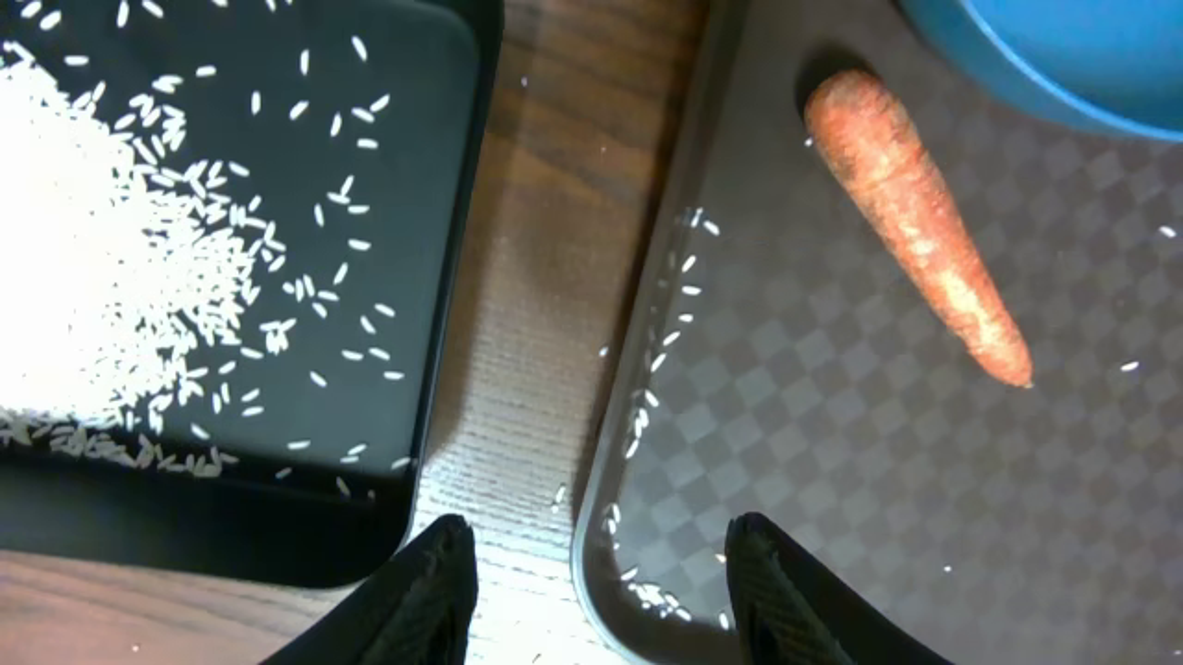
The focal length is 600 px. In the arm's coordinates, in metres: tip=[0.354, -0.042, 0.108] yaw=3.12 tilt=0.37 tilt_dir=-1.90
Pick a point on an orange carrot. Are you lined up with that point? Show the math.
Orange carrot: at (869, 145)
Going straight down, the gripper lands at: (554, 394)
Error right in the image ~ 0.095 m
Error up in the image ~ 0.083 m
Image right, in the arm's axes = (cos(yaw), sin(yaw)) = (cos(3.12), sin(3.12)) = (-1.000, 0.022)
Image up, in the arm's axes = (-sin(yaw), cos(yaw)) = (-0.022, -1.000)
Move = error right * image right + error up * image up = 0.095 * (-1.000, 0.022) + 0.083 * (-0.022, -1.000) = (-0.097, -0.081) m
New position = tip + move = (0.354, -0.042) + (-0.097, -0.081) = (0.257, -0.123) m
Distance to move = sqrt((-0.097)**2 + (-0.081)**2) = 0.126 m
Lined up (within 0.02 m)? 0.126 >= 0.02, so no
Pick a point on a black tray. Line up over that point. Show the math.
Black tray: at (248, 525)
Going straight down, the gripper lands at: (554, 394)
Error right in the image ~ -0.098 m
Error up in the image ~ -0.038 m
Image right, in the arm's axes = (cos(yaw), sin(yaw)) = (cos(3.12), sin(3.12)) = (-1.000, 0.022)
Image up, in the arm's axes = (-sin(yaw), cos(yaw)) = (-0.022, -1.000)
Move = error right * image right + error up * image up = -0.098 * (-1.000, 0.022) + (-0.038) * (-0.022, -1.000) = (0.099, 0.036) m
New position = tip + move = (0.354, -0.042) + (0.099, 0.036) = (0.453, -0.006) m
Distance to move = sqrt(0.099**2 + 0.036**2) = 0.105 m
Already lined up (within 0.02 m)? 0.105 >= 0.02, so no
